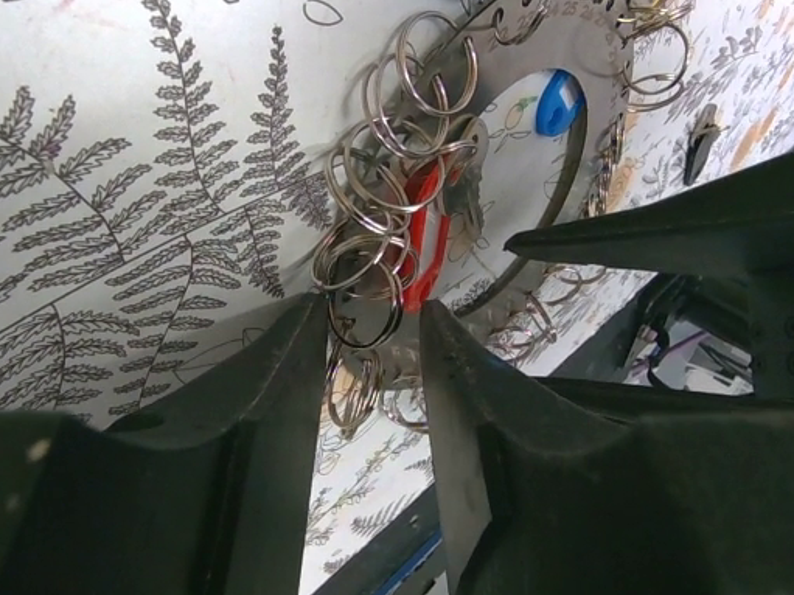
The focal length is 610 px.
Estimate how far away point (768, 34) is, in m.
0.338
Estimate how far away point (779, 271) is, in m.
0.173
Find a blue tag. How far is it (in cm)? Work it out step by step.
Pixel: (563, 98)
Opposite edges: (544, 134), (574, 78)
Span in pixels = sqrt((574 - 544)^2 + (134 - 78)^2) = 64 px
Physical span: about 1.9 cm
Depth = focal length * physical span / span in pixels = 610 * 1.9 / 64 = 18.1 cm
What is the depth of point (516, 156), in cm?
19.2
